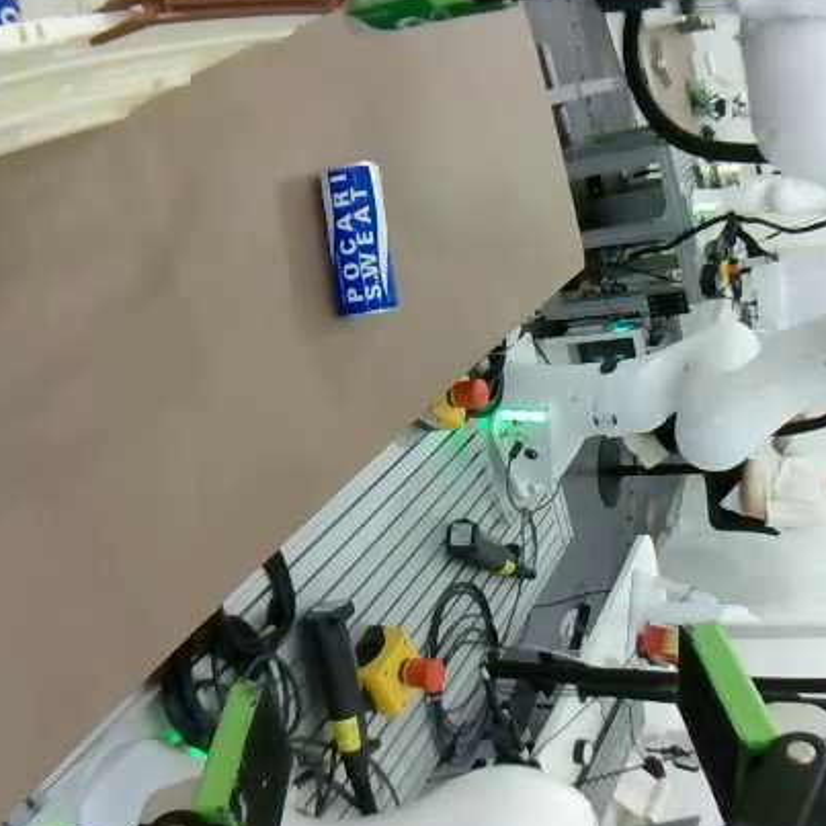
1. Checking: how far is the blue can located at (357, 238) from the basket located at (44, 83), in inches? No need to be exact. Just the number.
15
